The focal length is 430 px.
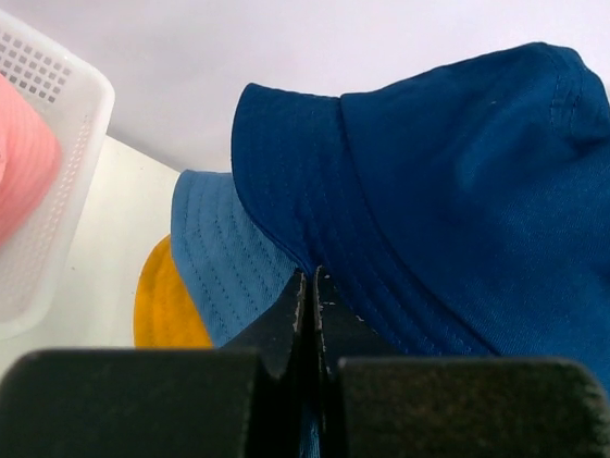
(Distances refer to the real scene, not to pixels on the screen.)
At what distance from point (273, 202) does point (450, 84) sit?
8.2 cm

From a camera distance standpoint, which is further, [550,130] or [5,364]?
[5,364]

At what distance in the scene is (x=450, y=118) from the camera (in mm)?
153

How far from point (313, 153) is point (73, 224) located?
12.44 inches

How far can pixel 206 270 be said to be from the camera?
0.168 meters

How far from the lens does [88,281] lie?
1.591 feet

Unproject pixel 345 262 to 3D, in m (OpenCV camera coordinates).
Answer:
(0.014, 0.012, 0.146)

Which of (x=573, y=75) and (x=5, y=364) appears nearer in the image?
(x=573, y=75)

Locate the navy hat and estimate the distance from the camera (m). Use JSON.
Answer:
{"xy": [451, 213], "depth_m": 0.141}

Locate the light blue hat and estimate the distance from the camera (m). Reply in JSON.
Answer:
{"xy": [228, 257], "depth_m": 0.168}

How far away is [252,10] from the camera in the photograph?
498 mm

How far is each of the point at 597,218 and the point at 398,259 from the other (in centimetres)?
6.4

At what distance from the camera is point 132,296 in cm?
51.2

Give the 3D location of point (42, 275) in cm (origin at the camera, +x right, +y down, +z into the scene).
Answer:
(-21.5, 3.8, 35.0)

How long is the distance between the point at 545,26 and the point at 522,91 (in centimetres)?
50.9

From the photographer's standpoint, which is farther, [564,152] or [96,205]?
[96,205]

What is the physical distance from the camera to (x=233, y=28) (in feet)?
1.687

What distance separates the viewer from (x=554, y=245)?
0.133 metres

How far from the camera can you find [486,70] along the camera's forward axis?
160mm
